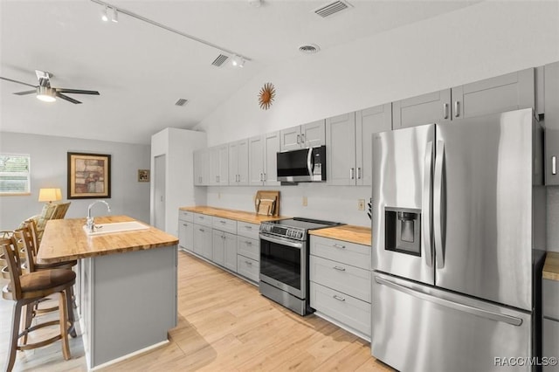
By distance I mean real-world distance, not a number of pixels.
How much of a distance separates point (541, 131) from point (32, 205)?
27.3 ft

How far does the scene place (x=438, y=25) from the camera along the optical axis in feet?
8.52

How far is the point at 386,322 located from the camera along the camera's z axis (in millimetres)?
2066

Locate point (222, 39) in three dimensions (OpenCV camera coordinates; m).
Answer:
(-0.77, -1.97, 3.65)

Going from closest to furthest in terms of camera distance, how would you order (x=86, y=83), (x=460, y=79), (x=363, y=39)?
(x=460, y=79) → (x=363, y=39) → (x=86, y=83)

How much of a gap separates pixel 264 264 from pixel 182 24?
3.13m

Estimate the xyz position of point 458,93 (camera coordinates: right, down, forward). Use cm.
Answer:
(146, -76, 221)

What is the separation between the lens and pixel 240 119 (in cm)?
524

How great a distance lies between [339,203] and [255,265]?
1.39 meters

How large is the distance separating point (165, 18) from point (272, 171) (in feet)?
7.60

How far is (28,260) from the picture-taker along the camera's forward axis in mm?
2287

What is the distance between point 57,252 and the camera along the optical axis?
6.25 feet

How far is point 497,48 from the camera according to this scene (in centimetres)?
227

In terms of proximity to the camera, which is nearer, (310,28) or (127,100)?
(310,28)

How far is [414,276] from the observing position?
190cm

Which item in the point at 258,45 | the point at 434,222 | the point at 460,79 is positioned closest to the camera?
the point at 434,222

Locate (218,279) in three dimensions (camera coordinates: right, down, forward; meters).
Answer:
(-0.90, 1.39, 4.01)

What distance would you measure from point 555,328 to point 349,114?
2273 mm

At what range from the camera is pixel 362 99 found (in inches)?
127

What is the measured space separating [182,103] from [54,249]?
4.23m

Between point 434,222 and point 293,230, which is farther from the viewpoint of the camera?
point 293,230

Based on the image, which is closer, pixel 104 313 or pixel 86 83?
pixel 104 313

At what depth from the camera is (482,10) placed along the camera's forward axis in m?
2.33
